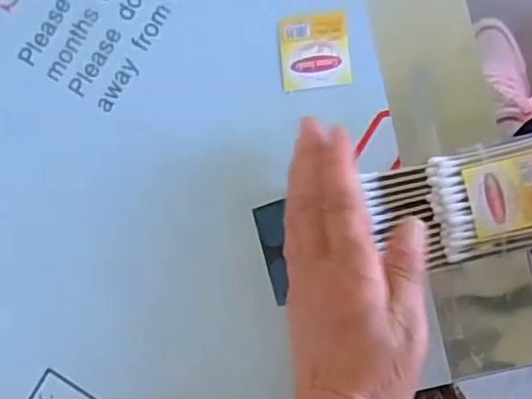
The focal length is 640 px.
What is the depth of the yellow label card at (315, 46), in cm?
37.3
